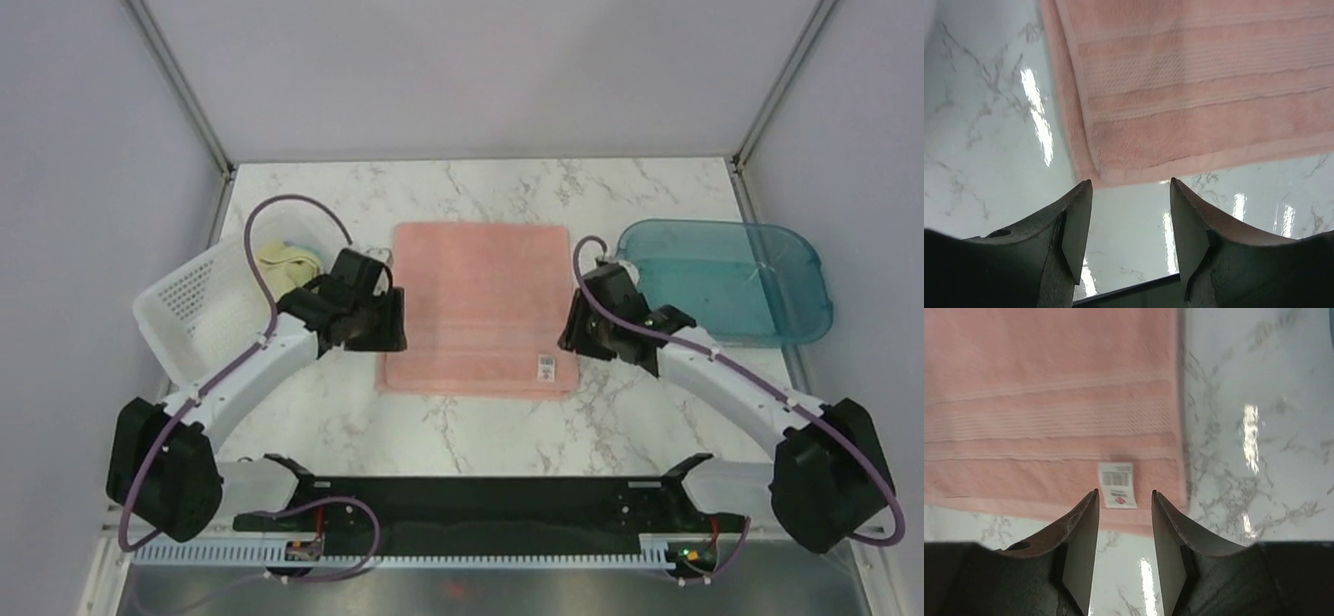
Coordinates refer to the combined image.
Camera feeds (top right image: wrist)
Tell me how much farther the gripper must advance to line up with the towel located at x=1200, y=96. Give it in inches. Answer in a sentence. Along where the gripper points, the separation between its tips and the towel located at x=1200, y=96 is 4.4 inches.
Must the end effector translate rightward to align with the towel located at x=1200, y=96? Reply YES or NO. YES
